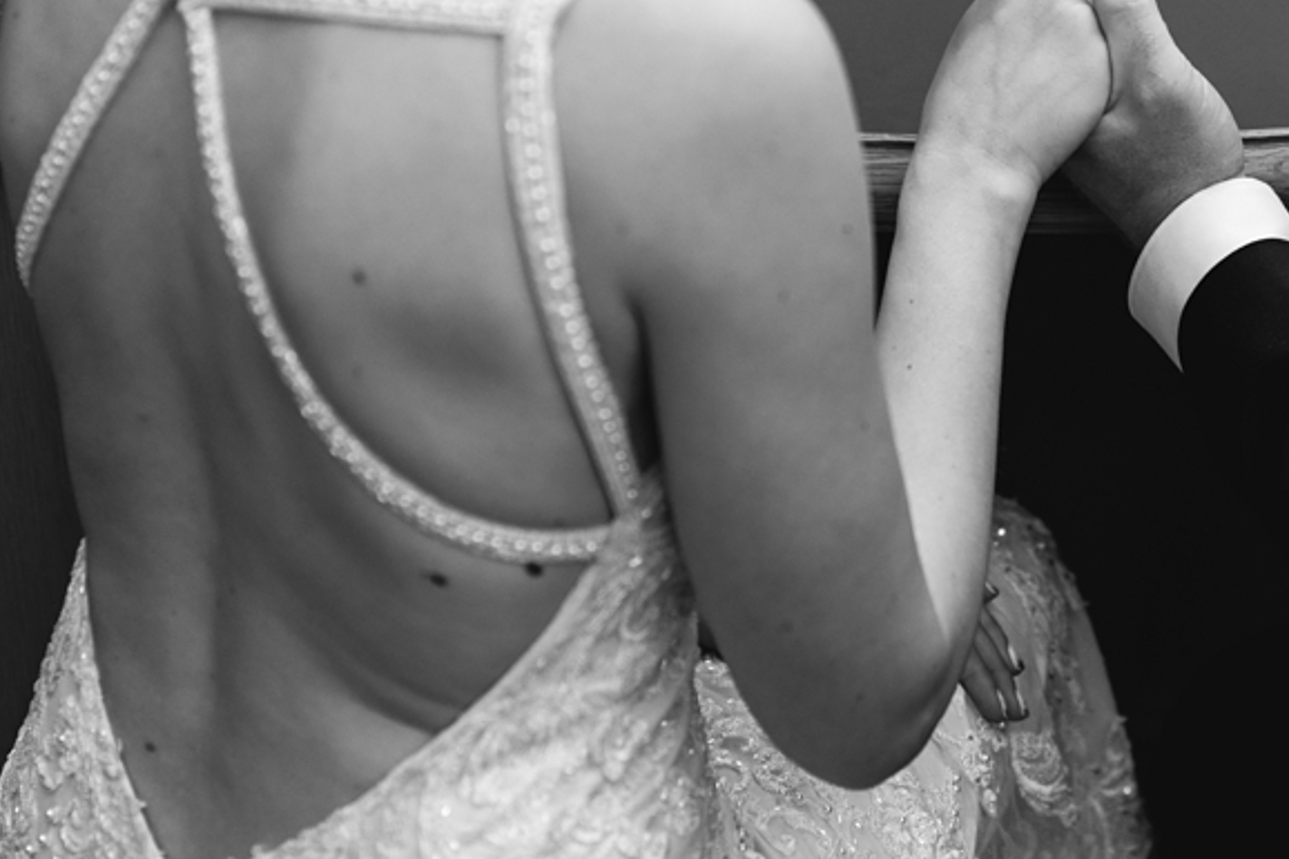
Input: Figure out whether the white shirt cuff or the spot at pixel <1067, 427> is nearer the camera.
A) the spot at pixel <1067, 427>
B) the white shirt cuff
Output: B
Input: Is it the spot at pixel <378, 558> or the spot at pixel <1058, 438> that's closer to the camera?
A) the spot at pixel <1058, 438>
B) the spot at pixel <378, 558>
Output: B
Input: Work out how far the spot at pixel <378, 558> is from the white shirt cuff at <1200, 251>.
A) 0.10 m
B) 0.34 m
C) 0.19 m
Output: B
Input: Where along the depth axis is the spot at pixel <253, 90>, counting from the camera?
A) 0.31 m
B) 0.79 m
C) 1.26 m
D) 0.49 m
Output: B
